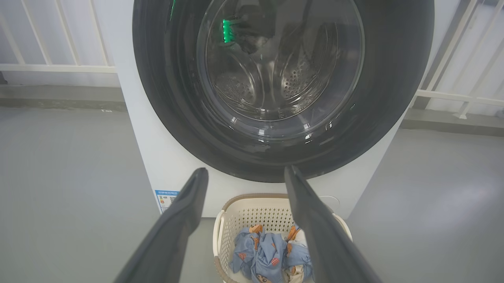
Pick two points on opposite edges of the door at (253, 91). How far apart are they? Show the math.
Actual size ≈ 47.8 cm
Endpoints: (145, 91), (415, 91)
Size in the image = 415 - 145 = 270 px
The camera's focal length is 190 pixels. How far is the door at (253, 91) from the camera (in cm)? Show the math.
Distance = focal length * actual size / size in the image = 190 * 47.8 / 270 = 33.6 cm
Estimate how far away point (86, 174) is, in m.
0.737
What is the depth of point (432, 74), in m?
1.244
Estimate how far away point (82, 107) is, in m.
1.166
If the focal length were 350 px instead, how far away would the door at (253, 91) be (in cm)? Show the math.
Distance = focal length * actual size / size in the image = 350 * 47.8 / 270 = 62.0 cm
